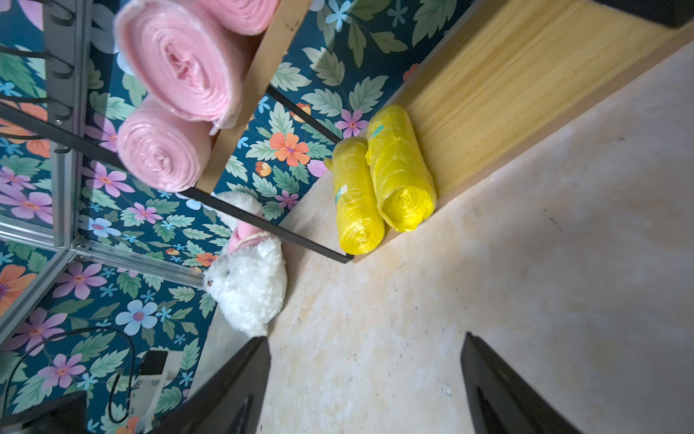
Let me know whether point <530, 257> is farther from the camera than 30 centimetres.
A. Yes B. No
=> B
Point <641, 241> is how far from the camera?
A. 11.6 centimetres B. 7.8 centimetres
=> A
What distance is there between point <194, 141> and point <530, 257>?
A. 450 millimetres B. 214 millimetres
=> B
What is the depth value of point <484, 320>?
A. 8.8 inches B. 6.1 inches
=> B
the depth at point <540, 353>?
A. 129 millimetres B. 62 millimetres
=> A
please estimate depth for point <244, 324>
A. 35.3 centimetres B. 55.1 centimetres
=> A
